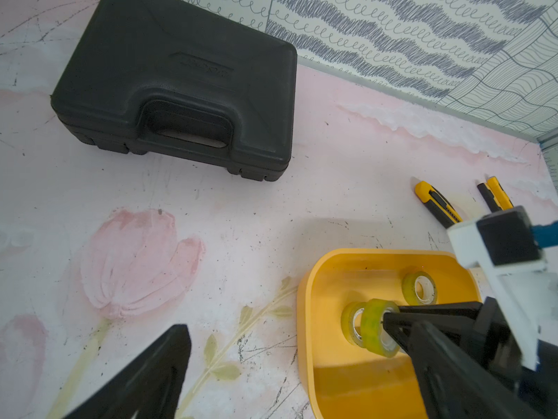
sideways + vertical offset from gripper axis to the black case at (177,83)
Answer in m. left: 0.133 m, up: 0.082 m
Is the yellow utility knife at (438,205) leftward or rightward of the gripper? right
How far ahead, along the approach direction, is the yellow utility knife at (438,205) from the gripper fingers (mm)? approx. 293 mm
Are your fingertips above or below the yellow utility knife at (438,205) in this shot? below
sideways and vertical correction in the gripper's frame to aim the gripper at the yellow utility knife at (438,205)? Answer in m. right: 0.235 m, down: 0.095 m
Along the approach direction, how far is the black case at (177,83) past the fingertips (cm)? approx. 22.1 cm
